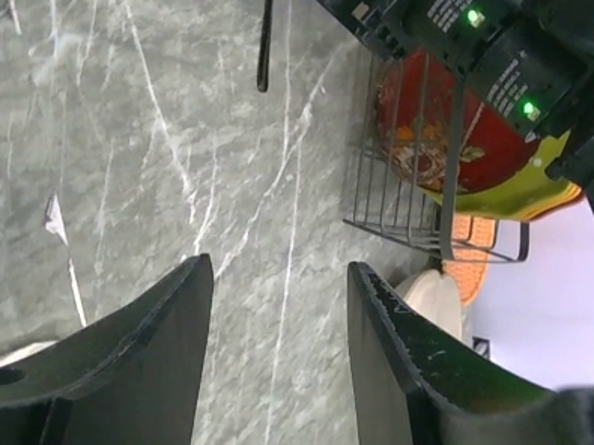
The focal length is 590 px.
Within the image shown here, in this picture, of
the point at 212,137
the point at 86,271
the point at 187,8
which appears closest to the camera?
the point at 86,271

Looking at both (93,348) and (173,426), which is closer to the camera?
(93,348)

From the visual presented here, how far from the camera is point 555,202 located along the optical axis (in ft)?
1.743

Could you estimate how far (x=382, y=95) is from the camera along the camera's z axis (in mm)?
555

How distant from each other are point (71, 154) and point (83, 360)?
0.253 meters

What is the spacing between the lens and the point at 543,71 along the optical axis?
308mm

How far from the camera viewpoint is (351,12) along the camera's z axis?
34.4 cm

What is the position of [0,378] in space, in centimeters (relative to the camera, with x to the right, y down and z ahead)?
(-3.7, 1.9, 7.4)

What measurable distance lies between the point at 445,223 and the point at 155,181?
0.220 metres

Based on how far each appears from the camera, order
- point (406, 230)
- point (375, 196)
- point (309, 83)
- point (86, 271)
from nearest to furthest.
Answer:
point (86, 271) → point (309, 83) → point (375, 196) → point (406, 230)

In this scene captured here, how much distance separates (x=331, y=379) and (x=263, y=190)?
0.694ft

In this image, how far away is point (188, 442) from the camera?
125mm

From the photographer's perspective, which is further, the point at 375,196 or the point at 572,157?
the point at 375,196

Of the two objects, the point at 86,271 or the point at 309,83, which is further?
the point at 309,83

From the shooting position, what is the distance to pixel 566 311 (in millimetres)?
842

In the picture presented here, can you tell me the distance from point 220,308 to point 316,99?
191 mm

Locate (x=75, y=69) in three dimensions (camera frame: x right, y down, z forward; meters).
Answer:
(-0.117, -0.081, 0.307)

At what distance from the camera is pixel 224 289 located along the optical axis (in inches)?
16.63

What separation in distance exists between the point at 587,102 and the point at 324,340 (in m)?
0.313

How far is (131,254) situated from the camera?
352 mm

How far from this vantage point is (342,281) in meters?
0.553

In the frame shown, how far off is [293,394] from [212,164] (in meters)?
0.224

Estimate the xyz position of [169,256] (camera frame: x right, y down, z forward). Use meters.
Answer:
(-0.081, 0.021, 0.376)
